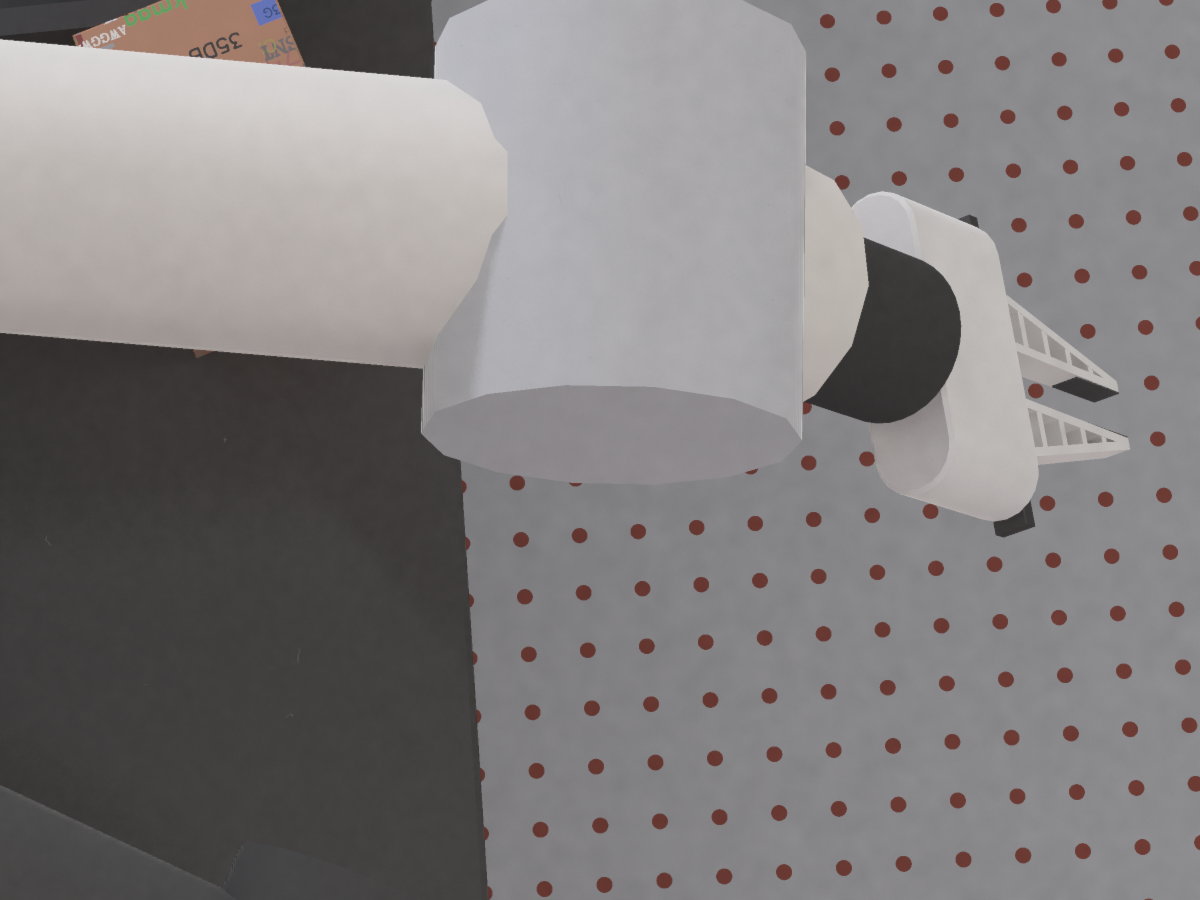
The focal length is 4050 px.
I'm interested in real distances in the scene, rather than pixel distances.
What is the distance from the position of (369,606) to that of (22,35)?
0.256m

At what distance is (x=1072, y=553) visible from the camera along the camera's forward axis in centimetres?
248.2

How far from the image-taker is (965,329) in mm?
1305

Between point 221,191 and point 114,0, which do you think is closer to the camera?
point 221,191

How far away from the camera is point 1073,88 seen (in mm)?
2560

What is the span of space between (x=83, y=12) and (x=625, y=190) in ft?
1.411

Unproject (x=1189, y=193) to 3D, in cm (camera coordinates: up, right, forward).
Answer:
(16.1, 37.0, 254.2)

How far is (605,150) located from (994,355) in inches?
9.08

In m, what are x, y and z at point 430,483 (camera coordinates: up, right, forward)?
(-0.013, -0.066, 1.576)

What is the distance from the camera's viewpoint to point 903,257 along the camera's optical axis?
1271 millimetres

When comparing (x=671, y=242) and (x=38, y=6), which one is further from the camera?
(x=38, y=6)

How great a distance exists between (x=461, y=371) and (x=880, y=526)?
1369mm

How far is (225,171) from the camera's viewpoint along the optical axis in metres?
1.130

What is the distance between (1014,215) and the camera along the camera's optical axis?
8.328 ft

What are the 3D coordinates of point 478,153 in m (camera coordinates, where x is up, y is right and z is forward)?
(0.083, -0.034, 1.139)

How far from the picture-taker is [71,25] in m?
1.497

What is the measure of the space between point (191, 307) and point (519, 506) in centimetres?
135.3

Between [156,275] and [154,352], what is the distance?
1.501ft

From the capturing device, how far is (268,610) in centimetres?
156.3

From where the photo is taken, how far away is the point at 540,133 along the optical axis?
113.7 centimetres
